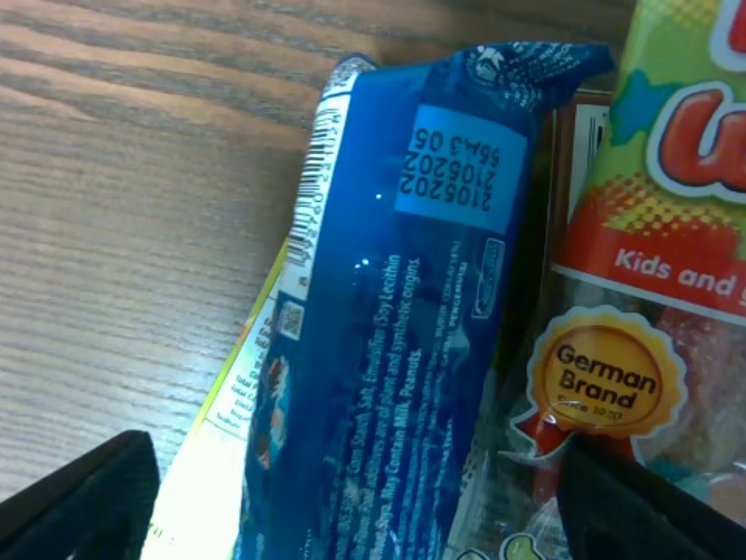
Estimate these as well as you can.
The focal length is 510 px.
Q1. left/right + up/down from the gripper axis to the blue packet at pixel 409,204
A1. right 1.0 cm, up 4.8 cm

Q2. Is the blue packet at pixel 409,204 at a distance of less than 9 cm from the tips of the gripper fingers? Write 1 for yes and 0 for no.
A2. 1

